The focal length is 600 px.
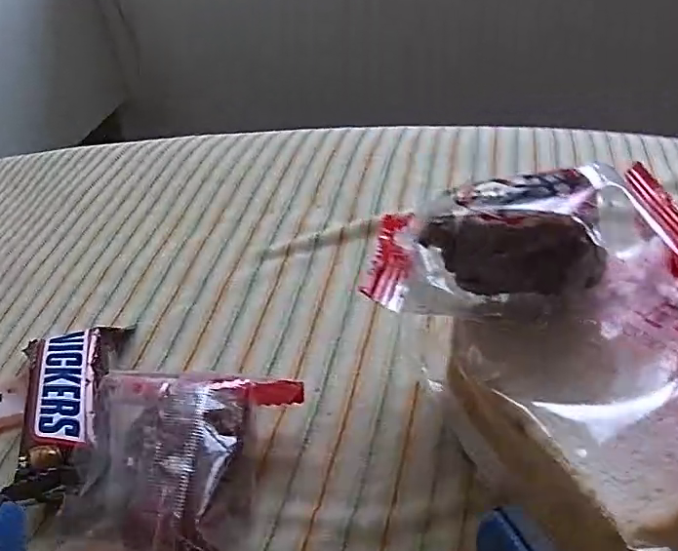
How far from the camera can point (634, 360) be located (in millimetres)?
125

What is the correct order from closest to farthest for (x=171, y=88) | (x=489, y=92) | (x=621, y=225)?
(x=621, y=225), (x=489, y=92), (x=171, y=88)

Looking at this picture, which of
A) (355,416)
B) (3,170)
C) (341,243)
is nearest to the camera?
(355,416)

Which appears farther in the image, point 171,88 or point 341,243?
point 171,88

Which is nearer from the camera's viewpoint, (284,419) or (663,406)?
(663,406)

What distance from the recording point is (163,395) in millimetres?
137

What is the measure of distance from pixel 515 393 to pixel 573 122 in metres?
0.634

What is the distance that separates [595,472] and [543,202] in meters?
0.063

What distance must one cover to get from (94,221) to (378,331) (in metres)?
0.153

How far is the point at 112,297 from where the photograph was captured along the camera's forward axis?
22.0 cm

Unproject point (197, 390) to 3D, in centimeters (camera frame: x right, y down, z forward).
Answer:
(-3.4, 2.7, 13.8)

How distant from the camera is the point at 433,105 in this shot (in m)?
0.706

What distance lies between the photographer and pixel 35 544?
0.136 m

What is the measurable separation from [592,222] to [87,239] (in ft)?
0.694

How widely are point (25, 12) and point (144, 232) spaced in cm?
51.1

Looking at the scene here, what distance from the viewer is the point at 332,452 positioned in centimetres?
15.7

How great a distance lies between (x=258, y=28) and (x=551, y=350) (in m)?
0.656

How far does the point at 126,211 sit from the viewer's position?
268 mm

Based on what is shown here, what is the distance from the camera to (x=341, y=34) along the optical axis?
0.674 m

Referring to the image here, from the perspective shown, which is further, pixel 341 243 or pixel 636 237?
pixel 341 243

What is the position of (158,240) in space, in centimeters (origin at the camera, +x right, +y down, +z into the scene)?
(-7.6, -1.6, 24.7)

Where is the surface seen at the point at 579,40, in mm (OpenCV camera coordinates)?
(280, -269, 609)

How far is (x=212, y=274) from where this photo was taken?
22.3 cm
